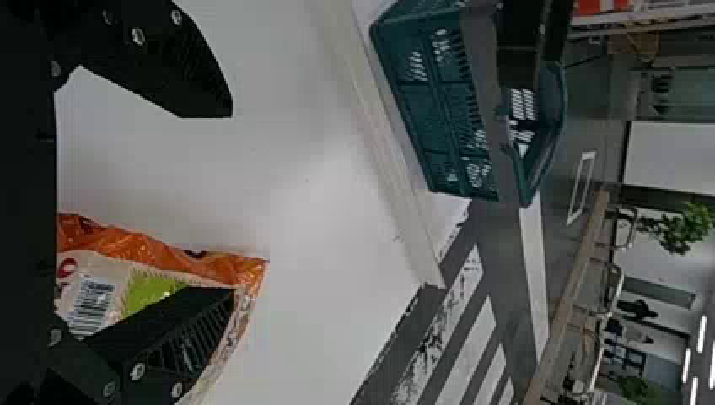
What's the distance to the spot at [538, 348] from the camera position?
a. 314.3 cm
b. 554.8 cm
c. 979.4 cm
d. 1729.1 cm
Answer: b. 554.8 cm
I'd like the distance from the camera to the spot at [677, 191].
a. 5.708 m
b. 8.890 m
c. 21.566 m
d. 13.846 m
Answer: b. 8.890 m
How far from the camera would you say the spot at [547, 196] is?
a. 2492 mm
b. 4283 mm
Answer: b. 4283 mm
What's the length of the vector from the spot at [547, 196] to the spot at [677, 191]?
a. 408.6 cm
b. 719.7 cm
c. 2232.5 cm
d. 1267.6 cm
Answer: b. 719.7 cm
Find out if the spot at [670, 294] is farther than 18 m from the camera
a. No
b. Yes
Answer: a. No
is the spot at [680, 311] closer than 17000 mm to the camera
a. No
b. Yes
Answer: b. Yes
